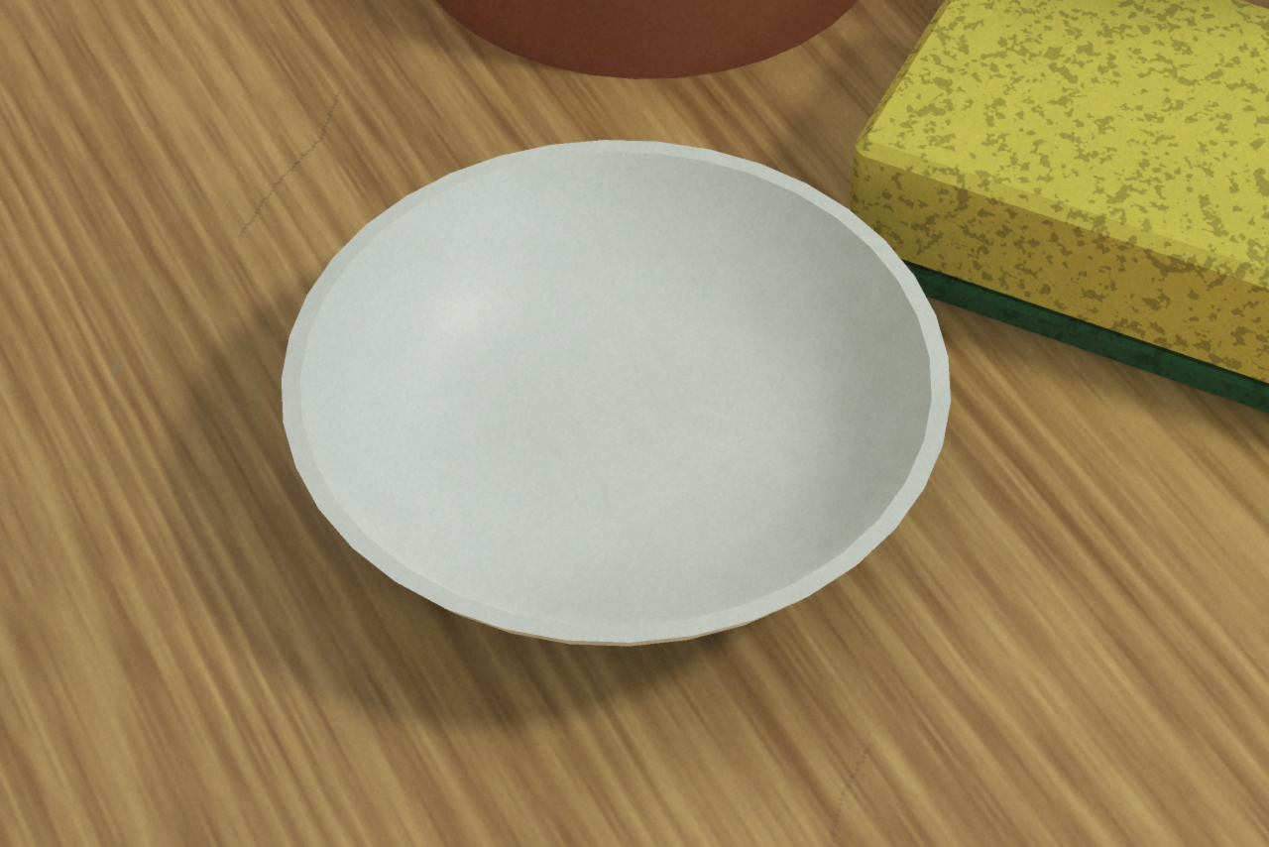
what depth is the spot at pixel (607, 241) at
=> It's 16 inches away.
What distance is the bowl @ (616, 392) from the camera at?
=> Somewhere near 16 inches.
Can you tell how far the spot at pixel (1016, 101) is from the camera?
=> The depth is 16 inches.
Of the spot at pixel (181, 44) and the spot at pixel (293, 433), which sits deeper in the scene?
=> The more distant is the spot at pixel (181, 44).
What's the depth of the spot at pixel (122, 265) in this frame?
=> I'd say 17 inches.
